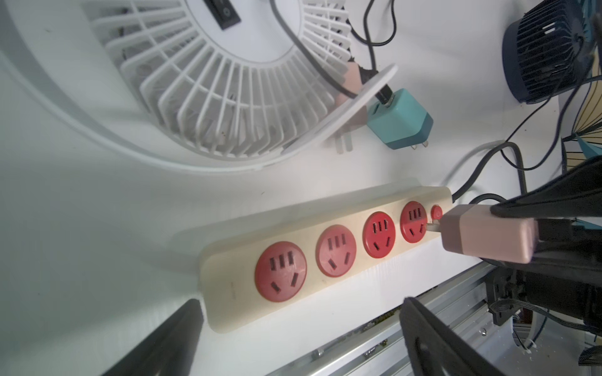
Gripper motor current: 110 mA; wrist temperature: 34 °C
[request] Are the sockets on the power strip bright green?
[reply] No, the sockets on the power strip are red.
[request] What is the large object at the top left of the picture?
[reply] It is a white fan with a slatted grille.
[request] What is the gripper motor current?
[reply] 110 mA
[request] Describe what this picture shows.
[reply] A robot's gripper holds a pink plug adapter near a power strip on a white surface, with a white fan, a teal charger and some dark cables around it.
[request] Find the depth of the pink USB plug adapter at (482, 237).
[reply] about 5.4 inches
